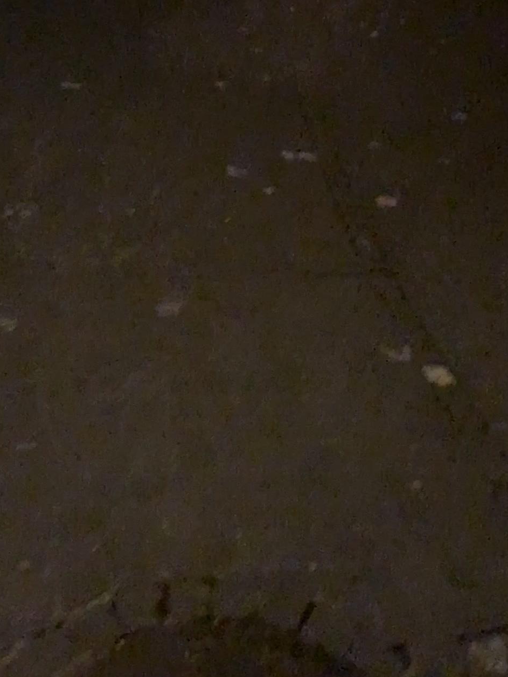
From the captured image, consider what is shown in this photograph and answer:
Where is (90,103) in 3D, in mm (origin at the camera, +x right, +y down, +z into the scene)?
(-875, -1254, 4525)

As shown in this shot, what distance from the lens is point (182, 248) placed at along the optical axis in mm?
3296

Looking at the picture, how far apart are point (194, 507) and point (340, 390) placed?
2.33 ft

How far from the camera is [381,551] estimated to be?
2015mm

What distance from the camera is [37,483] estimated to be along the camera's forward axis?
2.06 metres

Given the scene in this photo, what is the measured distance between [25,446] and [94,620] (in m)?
0.59

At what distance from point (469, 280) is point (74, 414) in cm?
177

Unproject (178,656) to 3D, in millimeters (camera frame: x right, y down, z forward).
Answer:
(-143, 606, 1675)

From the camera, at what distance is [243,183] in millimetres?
3963

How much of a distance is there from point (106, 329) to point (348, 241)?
4.25 ft

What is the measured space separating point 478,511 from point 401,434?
0.33 meters

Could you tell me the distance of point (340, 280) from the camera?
3258 millimetres

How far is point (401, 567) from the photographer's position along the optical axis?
77.9 inches

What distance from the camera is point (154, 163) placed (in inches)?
157

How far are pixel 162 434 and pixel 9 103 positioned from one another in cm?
269

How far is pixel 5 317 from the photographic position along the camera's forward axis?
8.89 feet

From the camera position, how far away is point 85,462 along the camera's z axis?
7.04ft

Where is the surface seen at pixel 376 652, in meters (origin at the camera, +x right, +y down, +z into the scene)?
(0.25, 0.63, 1.75)
